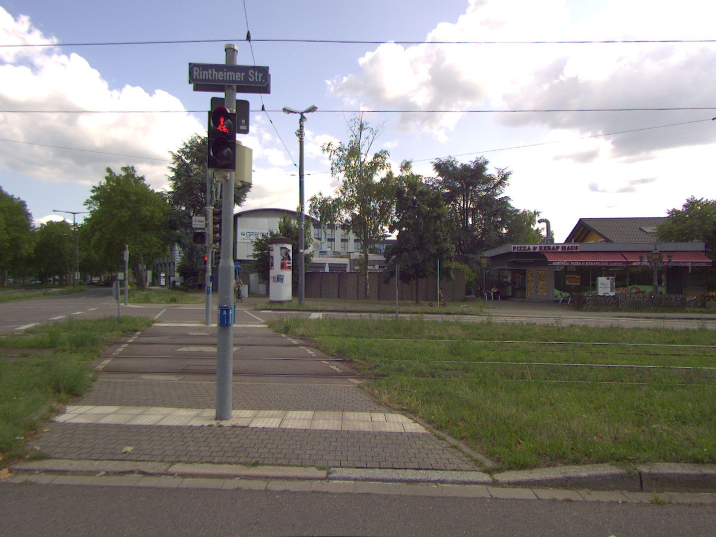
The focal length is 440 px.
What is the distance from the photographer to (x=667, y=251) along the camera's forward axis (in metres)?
26.7

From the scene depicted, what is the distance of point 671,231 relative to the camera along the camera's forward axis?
31.1 metres

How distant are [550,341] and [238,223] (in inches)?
1713

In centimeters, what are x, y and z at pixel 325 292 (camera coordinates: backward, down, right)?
(-3962, 206, -304)

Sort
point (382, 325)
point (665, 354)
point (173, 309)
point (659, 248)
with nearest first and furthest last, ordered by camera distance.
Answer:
point (665, 354)
point (382, 325)
point (173, 309)
point (659, 248)

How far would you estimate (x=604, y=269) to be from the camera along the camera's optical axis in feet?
103

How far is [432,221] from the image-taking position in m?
31.3

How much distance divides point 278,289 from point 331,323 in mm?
15763

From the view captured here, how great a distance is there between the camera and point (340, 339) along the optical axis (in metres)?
9.82

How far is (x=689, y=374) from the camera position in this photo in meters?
6.49

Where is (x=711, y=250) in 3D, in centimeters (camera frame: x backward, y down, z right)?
(-2967, -111, 2267)

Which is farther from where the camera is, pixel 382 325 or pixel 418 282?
pixel 418 282

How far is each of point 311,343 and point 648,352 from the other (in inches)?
277

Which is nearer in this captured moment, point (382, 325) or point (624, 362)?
point (624, 362)

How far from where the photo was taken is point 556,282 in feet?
118

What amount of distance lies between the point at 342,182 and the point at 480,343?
2615 centimetres

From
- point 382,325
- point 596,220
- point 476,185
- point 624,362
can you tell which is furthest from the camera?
point 476,185

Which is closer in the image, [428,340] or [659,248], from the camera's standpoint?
[428,340]

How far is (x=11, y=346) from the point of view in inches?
341

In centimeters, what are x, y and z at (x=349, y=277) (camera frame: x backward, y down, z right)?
(-3807, 77, -76)

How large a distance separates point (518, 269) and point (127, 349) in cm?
3193

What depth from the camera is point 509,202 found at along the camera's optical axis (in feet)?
186

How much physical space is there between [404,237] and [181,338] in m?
20.5
